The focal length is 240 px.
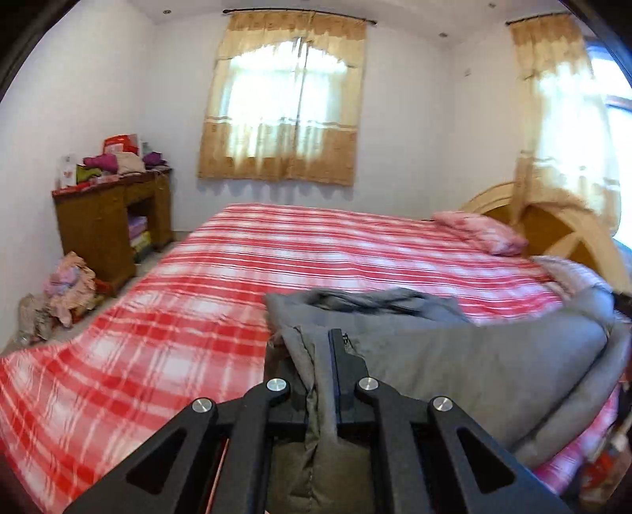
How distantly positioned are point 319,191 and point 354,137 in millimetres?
609

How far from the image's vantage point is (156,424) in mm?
199

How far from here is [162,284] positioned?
475mm

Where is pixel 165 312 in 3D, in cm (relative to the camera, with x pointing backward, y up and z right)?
(-39.1, -7.6, -29.1)

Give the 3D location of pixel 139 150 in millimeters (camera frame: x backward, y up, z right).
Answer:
(-1537, 1091, -1612)

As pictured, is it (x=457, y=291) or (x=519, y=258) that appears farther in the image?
(x=519, y=258)

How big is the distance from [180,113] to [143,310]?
2254 mm

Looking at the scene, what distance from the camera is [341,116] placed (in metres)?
1.864

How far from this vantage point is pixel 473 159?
165.7 cm

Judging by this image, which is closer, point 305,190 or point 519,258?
point 519,258

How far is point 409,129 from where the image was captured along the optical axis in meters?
1.951

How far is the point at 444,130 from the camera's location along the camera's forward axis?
1.947 meters

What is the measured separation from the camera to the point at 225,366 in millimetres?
312

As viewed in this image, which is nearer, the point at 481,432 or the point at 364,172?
the point at 481,432

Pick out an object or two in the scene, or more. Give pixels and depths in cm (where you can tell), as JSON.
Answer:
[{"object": "pillow", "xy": [479, 233], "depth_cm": 109.5}, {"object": "cabinet", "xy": [103, 229]}, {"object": "curtains", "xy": [284, 119], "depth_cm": 182.4}, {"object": "red-and-white plaid bedspread", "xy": [178, 316], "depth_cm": 38.8}, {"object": "grey jacket", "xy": [454, 356]}]

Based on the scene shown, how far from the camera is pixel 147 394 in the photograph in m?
0.233

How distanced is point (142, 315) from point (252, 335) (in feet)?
0.743

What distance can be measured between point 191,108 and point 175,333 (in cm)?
230.5
